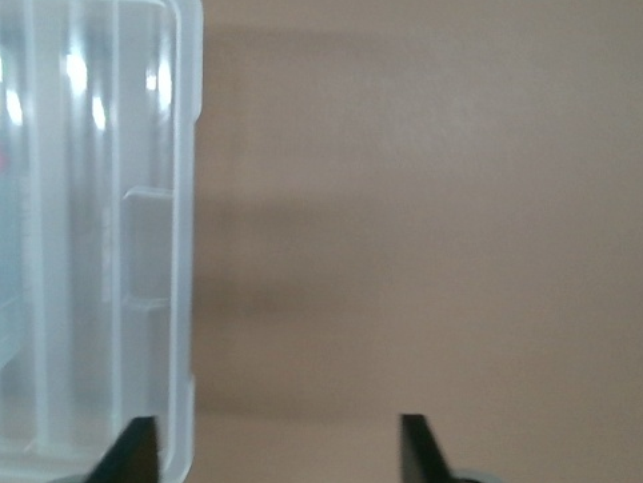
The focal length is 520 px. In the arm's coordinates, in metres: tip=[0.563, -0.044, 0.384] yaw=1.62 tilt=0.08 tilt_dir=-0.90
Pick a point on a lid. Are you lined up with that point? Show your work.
Lid: at (40, 72)
Spot straight below the gripper: (322, 242)
Gap right in the image ≈ -0.251 m
Gap up in the image ≈ 0.167 m
Image right, in the arm's axes = (cos(yaw), sin(yaw)) = (cos(1.62), sin(1.62)) = (-0.049, 0.999)
Image up, in the arm's axes = (-sin(yaw), cos(yaw)) = (-0.999, -0.049)
Move = gap right * image right + gap up * image up = -0.251 * (-0.049, 0.999) + 0.167 * (-0.999, -0.049) = (-0.155, -0.259) m
Goal = tip + move = (0.563, -0.044) + (-0.155, -0.259) = (0.408, -0.303) m
Length of the move = sqrt((-0.155)^2 + (-0.259)^2) = 0.302 m
Lined up (within 0.02 m)? 0.302 >= 0.02, so no
